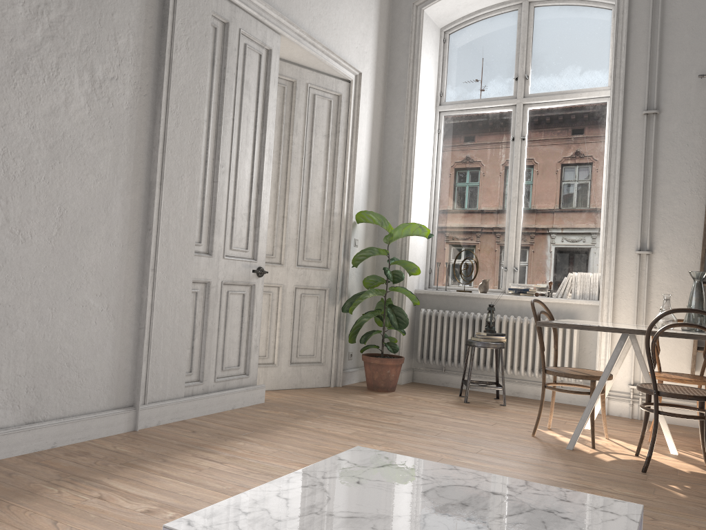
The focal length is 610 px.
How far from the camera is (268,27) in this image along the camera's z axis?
4598 mm

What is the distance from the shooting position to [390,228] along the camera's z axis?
5.65 m

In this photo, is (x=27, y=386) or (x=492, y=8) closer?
(x=27, y=386)

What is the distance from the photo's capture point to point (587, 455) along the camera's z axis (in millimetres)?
3680

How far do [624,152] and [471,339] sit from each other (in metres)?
2.04

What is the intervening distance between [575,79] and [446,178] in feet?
5.09

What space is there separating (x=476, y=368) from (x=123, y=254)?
11.5 ft

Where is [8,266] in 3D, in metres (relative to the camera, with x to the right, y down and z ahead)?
(-1.63, -0.02, 2.89)

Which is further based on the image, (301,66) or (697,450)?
(301,66)

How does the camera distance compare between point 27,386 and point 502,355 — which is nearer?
point 27,386

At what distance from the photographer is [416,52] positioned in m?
6.13

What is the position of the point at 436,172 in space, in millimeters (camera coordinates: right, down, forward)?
(881, -1039, 6483)

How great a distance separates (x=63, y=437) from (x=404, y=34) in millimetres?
4900

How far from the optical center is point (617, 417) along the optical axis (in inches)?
197

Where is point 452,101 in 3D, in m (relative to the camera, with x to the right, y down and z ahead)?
(1.05, -1.79, 6.46)

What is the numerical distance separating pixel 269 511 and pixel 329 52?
14.9 ft

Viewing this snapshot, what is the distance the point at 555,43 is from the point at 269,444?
4753mm

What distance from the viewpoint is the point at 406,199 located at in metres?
6.09

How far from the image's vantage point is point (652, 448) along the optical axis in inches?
133

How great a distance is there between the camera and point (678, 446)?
4083 mm

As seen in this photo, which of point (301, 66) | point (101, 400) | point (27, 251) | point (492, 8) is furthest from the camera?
point (492, 8)

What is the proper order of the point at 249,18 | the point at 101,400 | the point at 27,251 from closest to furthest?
the point at 27,251, the point at 101,400, the point at 249,18

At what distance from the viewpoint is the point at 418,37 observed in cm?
613
